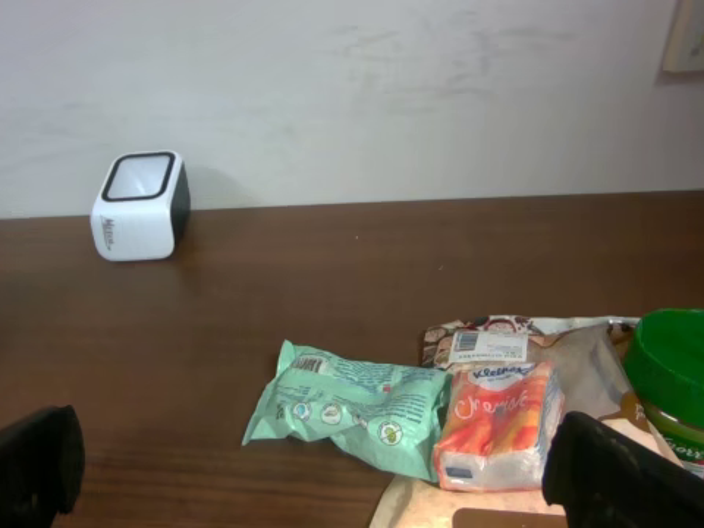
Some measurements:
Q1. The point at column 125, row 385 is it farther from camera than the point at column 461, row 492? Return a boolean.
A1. True

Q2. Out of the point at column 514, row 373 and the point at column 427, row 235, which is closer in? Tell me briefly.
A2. The point at column 514, row 373 is in front.

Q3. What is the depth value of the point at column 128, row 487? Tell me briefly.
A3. 26.8 centimetres, roughly.

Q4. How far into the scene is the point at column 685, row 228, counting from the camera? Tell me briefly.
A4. 52.9 centimetres from the camera.

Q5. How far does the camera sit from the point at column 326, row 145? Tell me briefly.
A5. Estimated at 58.6 centimetres.

